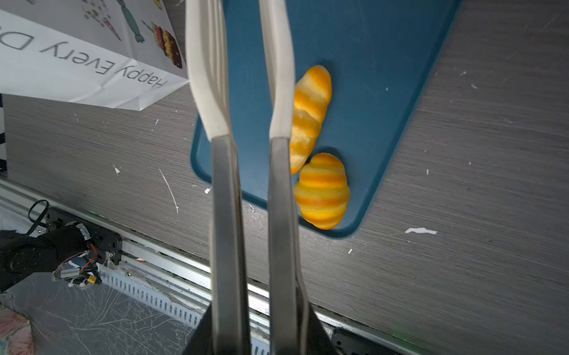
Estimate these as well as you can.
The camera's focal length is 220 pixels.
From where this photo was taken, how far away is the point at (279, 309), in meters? Maybe 0.068 meters.
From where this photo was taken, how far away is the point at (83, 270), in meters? Maybe 0.396 meters.
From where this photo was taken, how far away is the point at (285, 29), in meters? Maybe 0.081 meters.
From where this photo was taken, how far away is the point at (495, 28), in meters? Maybe 0.256 meters.
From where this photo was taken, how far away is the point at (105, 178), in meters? Maybe 0.384 meters.
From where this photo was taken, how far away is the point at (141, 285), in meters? Maybe 0.402 meters.
